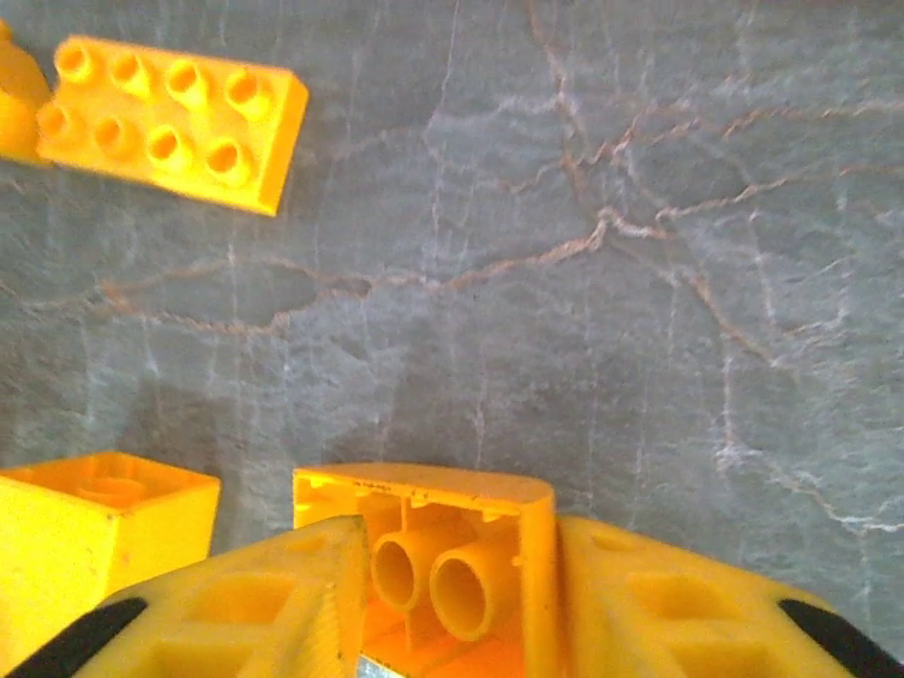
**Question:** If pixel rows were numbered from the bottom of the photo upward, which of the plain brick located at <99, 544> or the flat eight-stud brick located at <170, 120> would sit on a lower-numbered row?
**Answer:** the plain brick

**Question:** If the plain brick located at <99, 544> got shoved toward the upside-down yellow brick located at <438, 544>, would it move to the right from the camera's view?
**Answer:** yes

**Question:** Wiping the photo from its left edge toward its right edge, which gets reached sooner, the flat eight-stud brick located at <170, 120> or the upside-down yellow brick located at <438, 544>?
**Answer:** the flat eight-stud brick

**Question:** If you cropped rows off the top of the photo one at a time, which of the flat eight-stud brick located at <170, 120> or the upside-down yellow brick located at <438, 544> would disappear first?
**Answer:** the flat eight-stud brick

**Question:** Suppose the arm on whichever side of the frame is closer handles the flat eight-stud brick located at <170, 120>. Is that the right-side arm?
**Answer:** no

